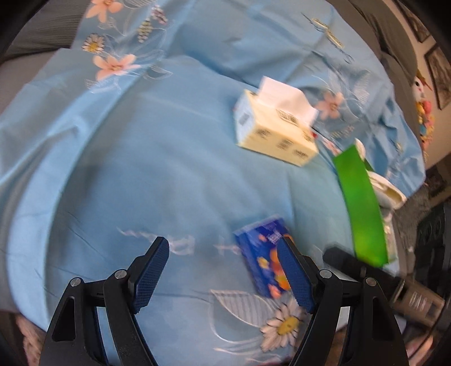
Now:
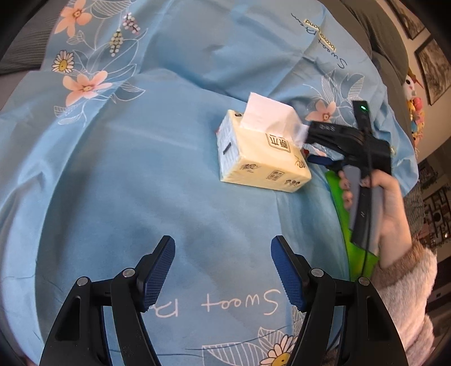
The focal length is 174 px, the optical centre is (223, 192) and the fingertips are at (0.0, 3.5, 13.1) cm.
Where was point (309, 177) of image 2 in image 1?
[316, 151]
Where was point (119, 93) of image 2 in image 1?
[149, 71]
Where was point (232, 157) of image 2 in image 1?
[249, 124]
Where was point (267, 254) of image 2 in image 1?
[276, 212]
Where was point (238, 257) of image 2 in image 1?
[251, 208]
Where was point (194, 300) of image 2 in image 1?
[208, 242]
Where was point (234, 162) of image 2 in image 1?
[250, 128]
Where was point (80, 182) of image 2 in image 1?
[113, 137]
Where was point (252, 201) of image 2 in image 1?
[264, 166]
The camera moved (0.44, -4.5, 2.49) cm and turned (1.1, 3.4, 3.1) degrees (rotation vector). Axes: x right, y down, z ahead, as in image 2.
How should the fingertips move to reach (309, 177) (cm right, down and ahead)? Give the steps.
In image 1: (316, 151)
Lens distortion: too large to triangulate
Depth by eye ≈ 21.9 cm
Right of the camera ≈ 11.9 cm
Down from the camera ≈ -2.1 cm
From the fingertips = (right, down, depth) - fingertips = (11.9, -2.1, 21.9) - (0.0, 3.5, 13.1) = (11.9, -5.6, 8.8) cm
Is that point where the fingertips would close? no
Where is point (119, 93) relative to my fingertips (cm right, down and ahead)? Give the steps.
In image 1: (149, 71)
Lens distortion: too large to triangulate
Depth by eye ≈ 19.5 cm
Right of the camera ≈ -15.7 cm
Down from the camera ≈ -15.0 cm
From the fingertips = (right, down, depth) - fingertips = (-15.7, -15.0, 19.5) - (0.0, 3.5, 13.1) = (-15.7, -18.5, 6.4) cm
Is that point where the fingertips would close? no
